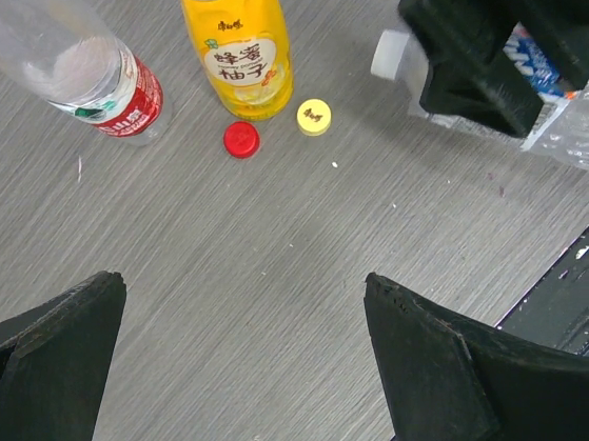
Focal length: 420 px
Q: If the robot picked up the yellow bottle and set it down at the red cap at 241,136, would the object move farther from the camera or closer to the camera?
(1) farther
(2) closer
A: (1)
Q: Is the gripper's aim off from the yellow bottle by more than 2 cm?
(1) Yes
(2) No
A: (1)
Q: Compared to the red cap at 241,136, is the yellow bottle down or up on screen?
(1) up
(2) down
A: (1)
